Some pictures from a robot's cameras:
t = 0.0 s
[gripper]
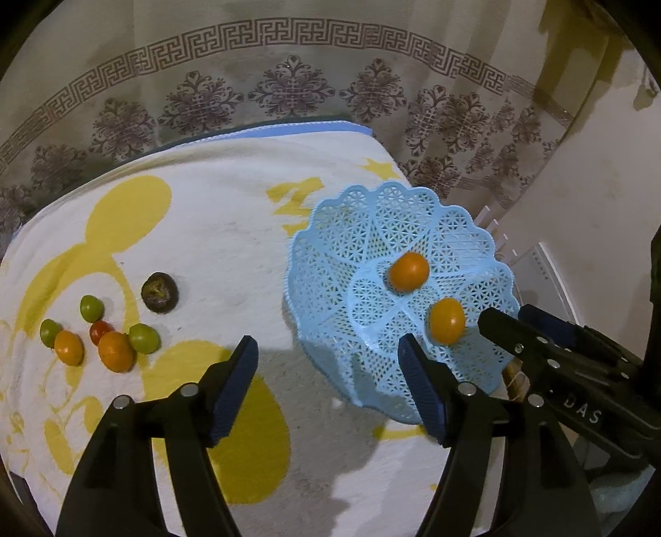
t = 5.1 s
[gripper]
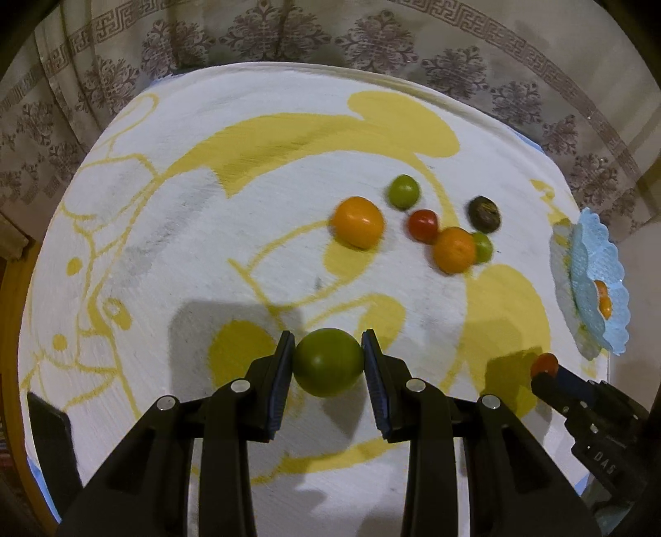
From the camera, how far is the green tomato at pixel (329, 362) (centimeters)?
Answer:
about 9.9 cm
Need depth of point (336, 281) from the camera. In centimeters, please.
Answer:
about 18.9 cm
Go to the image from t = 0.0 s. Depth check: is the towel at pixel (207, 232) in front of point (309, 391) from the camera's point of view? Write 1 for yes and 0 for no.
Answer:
0
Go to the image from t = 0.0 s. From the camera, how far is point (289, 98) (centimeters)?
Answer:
about 35.7 cm
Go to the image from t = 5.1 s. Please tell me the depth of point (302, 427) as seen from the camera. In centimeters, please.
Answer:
about 15.0 cm
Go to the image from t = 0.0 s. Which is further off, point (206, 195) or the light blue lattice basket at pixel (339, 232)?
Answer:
point (206, 195)
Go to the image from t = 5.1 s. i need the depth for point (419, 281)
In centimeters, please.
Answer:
about 20.0 cm
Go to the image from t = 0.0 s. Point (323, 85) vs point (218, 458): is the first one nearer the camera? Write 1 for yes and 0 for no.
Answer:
0
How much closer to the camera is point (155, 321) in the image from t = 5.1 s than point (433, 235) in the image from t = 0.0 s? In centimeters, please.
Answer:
10.1 cm
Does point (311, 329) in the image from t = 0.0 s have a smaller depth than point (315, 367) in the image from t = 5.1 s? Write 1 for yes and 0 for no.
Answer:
0
